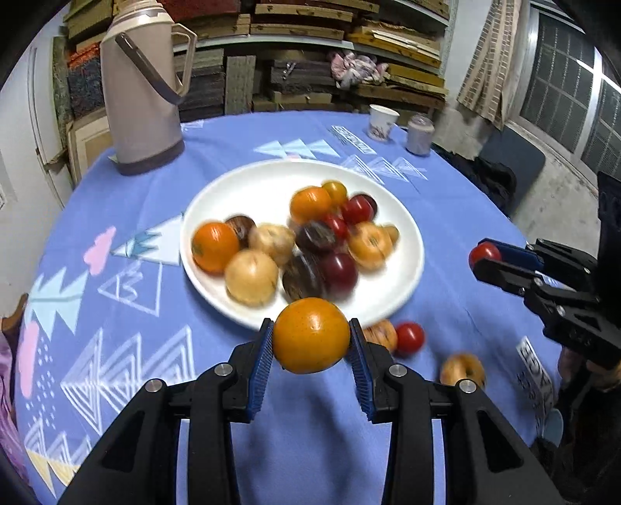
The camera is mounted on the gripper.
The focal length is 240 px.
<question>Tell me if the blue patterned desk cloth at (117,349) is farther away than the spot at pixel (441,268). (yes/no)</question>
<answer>No</answer>
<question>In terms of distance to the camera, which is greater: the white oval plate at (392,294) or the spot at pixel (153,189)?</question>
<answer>Looks like the spot at pixel (153,189).</answer>
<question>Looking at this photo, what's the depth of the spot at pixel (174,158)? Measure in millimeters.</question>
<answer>Its depth is about 388 mm.</answer>
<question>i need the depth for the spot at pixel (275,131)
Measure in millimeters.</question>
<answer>About 491 mm.</answer>
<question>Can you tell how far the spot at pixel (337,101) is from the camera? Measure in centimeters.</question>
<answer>Its depth is about 125.7 cm.</answer>
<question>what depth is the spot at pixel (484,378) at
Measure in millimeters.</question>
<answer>Around 149 mm.</answer>
